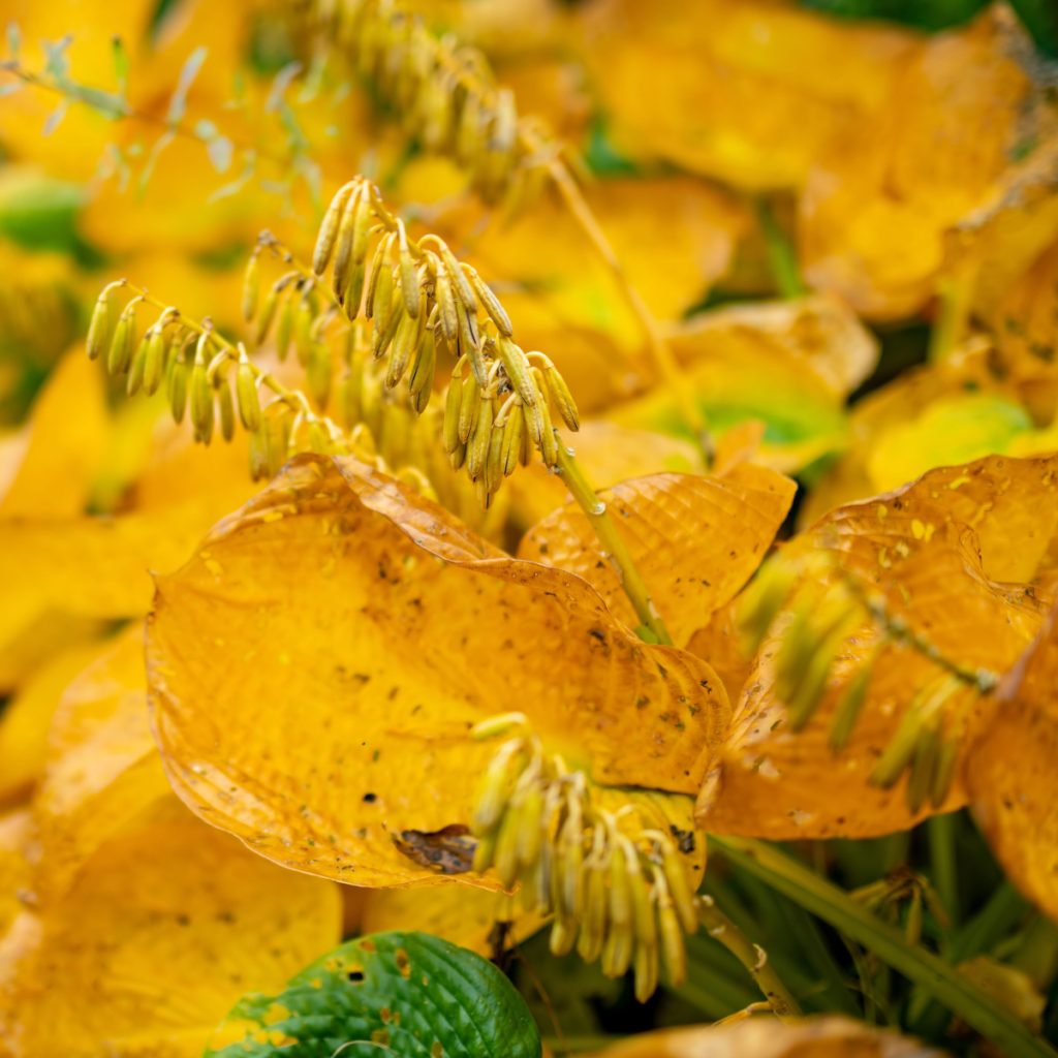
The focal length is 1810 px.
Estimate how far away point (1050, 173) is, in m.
0.74
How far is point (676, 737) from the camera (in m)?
0.56
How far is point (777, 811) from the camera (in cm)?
50.6
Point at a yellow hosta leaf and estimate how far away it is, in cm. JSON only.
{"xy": [394, 673], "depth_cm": 59.7}
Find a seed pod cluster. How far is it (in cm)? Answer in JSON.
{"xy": [434, 331], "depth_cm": 55.5}
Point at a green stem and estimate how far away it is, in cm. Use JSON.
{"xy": [613, 545], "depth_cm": 56.7}
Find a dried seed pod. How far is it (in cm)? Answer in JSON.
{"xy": [347, 241], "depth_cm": 55.7}
